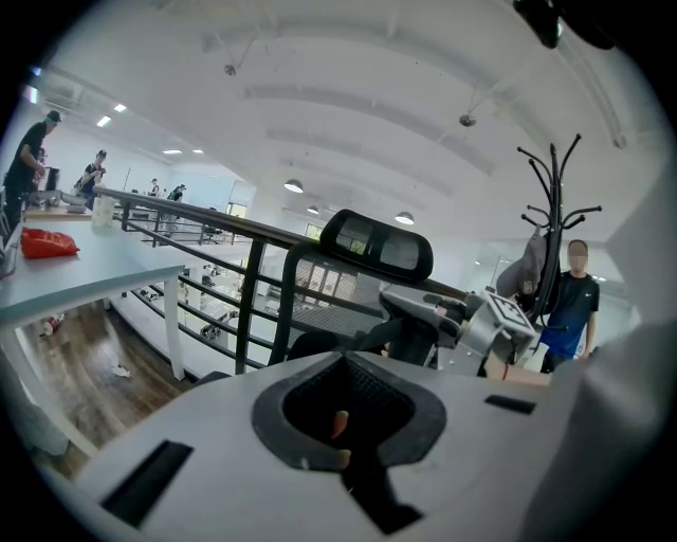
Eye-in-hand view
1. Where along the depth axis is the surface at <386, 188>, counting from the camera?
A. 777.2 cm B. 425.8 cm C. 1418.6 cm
B. 425.8 cm
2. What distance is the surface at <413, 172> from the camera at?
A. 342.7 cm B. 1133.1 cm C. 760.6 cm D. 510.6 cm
A. 342.7 cm
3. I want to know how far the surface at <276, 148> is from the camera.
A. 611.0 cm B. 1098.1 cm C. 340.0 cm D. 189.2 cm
C. 340.0 cm
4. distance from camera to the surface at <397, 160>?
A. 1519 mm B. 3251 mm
B. 3251 mm
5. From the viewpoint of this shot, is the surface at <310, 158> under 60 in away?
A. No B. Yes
A. No
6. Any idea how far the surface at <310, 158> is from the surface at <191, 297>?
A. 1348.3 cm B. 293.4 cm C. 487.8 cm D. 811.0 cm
C. 487.8 cm
